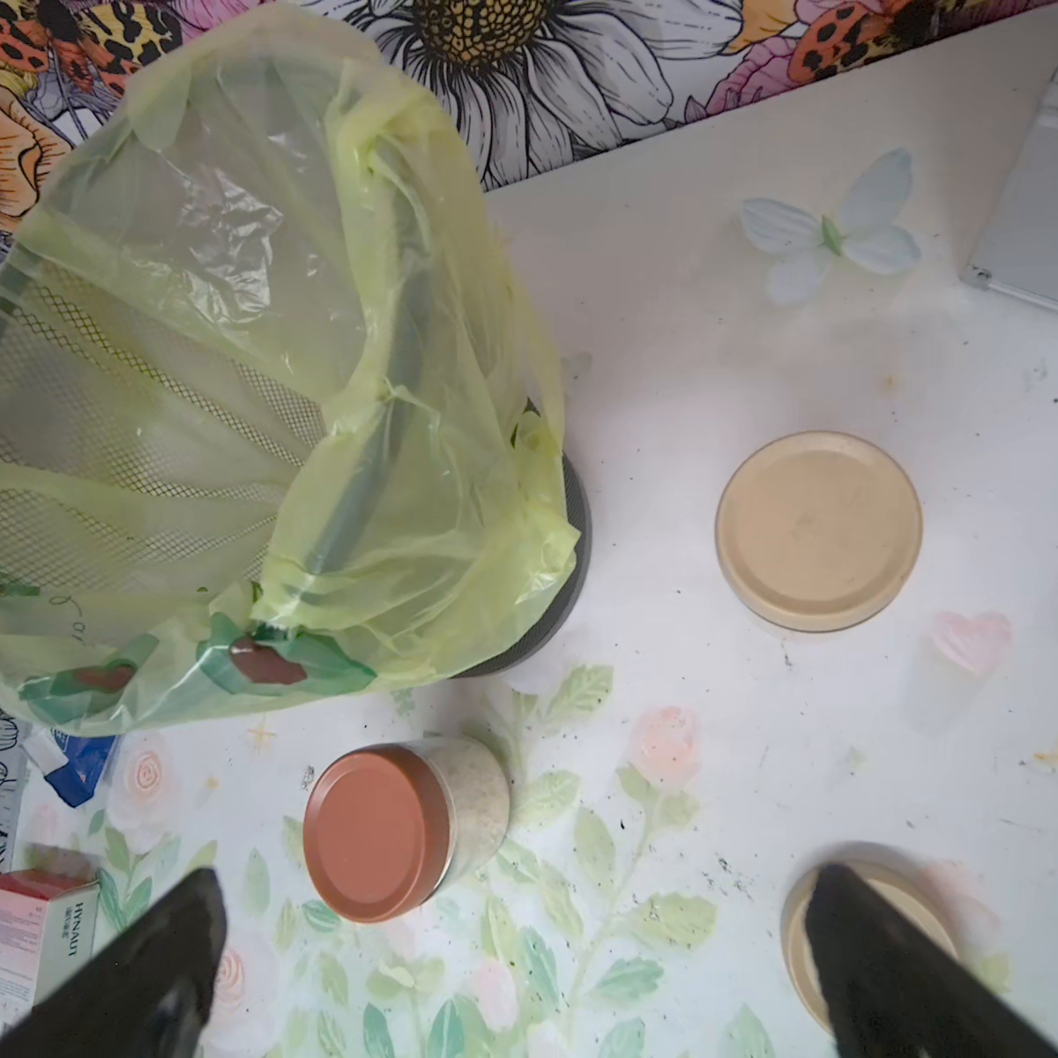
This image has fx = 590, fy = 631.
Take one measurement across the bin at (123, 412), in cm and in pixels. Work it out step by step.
Actual size ≈ 23.5 cm
Edges: (184, 47), (287, 706)
Size in pixels = √((287 - 184)² + (706 - 47)²) = 667 px
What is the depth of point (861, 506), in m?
0.255
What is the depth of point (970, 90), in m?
0.373
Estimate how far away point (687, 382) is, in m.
0.409
